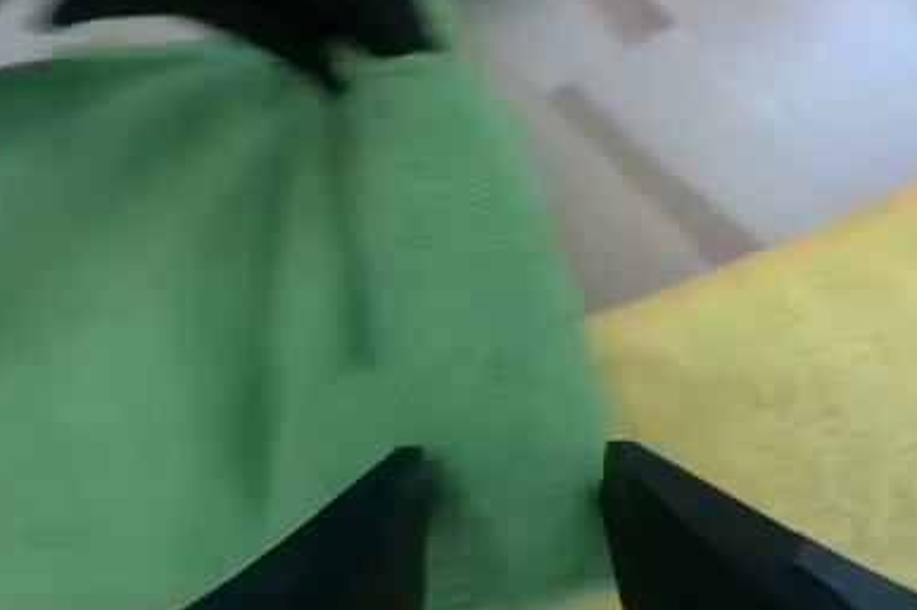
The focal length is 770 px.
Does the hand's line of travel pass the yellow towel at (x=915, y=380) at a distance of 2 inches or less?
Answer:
No
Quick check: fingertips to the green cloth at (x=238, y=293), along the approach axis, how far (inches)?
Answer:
2.6
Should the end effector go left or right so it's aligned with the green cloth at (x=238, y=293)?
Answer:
left
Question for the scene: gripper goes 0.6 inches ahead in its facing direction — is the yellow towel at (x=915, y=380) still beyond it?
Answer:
Yes
